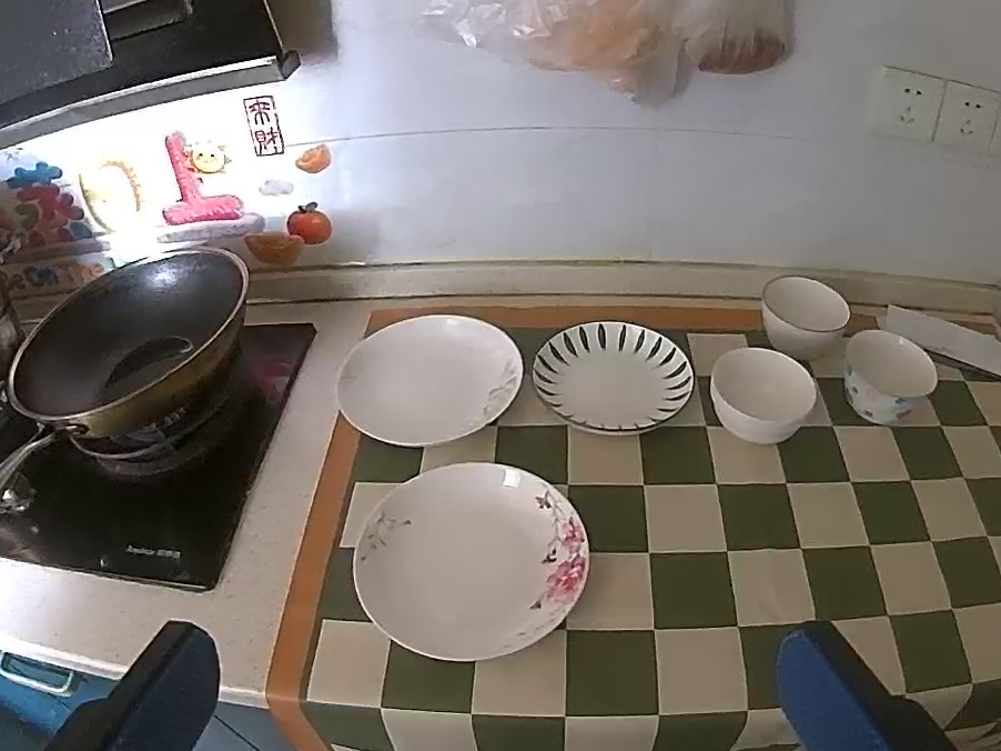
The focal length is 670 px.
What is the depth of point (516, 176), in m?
0.778
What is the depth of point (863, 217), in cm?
75.7
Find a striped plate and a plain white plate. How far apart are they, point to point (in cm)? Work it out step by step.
Striped plate: at (612, 379), depth ≈ 76.2 cm
Plain white plate: at (428, 379), depth ≈ 78.7 cm
Difference in the image plane ≈ 21.1 cm
Depth difference = 78.7 - 76.2 = 2.5 cm
Straight-line distance = √(difference in the image plane² + depth difference²) = √(21.1² + 2.5²) = 21.2 cm
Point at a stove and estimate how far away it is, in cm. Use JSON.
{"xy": [103, 493], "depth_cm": 68.7}
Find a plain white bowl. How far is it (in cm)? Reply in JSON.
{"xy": [761, 394], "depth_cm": 71.2}
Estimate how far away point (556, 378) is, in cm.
76.7
